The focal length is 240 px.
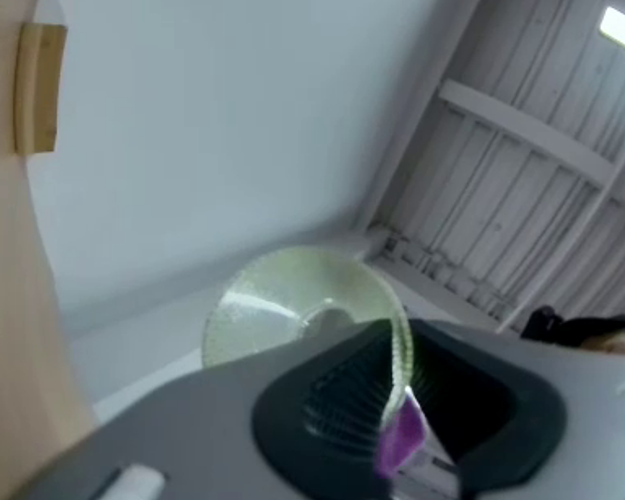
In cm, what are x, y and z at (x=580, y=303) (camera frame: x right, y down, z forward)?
(199.6, 56.0, 119.9)

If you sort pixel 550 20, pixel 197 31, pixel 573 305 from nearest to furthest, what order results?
pixel 197 31, pixel 550 20, pixel 573 305

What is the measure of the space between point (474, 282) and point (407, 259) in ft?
2.03

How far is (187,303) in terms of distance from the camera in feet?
3.38

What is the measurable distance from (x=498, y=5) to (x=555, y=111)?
0.96 meters

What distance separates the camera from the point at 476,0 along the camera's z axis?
778mm

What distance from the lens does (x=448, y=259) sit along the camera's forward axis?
184.1 centimetres

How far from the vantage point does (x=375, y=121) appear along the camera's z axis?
4.038 ft

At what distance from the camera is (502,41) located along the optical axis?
0.99 m

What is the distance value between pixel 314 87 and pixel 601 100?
6.309 ft

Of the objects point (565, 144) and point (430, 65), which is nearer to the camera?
point (565, 144)

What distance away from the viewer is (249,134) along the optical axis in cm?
81.0

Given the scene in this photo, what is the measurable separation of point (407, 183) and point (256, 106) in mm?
1488

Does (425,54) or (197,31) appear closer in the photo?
(197,31)

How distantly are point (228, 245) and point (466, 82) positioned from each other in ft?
6.28

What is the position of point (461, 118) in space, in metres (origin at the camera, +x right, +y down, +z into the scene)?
(1.074, -0.972, 1.402)

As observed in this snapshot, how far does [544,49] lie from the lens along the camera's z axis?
813mm

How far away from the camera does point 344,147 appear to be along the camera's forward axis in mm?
1209

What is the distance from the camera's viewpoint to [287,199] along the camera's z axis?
117.2 cm

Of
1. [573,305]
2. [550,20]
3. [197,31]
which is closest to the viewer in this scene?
[197,31]

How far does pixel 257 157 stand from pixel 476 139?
1.54 m

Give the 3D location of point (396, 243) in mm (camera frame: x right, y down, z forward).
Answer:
(740, -44, 2104)

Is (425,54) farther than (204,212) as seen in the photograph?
Yes
